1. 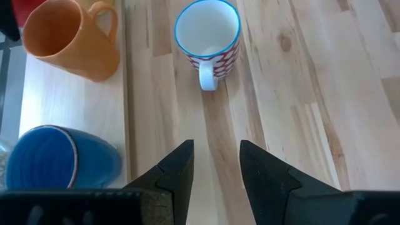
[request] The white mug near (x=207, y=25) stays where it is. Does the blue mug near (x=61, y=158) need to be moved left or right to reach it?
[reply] right
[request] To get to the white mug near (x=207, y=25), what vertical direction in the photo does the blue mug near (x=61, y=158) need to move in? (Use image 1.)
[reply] up
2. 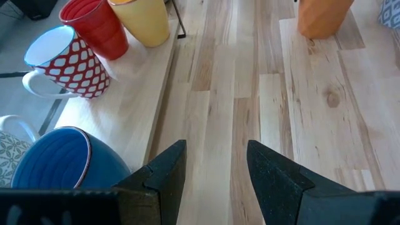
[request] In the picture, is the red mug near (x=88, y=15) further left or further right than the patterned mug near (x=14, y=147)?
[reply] right
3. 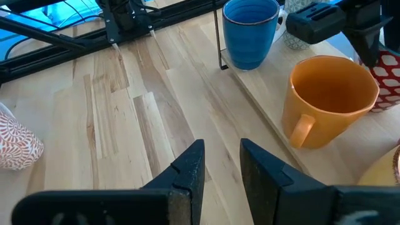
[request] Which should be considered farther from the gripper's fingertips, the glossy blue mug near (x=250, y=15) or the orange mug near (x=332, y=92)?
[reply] the glossy blue mug
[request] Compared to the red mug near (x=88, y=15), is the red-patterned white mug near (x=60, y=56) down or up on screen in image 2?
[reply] down
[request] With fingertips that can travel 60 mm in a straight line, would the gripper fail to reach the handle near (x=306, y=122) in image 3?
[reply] yep
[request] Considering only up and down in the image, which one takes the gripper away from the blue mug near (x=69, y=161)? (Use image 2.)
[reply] up
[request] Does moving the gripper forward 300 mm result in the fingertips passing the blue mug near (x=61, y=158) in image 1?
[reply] yep
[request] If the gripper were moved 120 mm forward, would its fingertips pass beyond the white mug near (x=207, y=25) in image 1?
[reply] nope
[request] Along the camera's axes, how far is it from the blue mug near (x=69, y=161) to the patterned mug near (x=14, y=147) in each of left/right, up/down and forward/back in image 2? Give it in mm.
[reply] left 62 mm; up 18 mm; back 4 mm
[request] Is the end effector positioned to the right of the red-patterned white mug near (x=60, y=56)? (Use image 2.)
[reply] yep
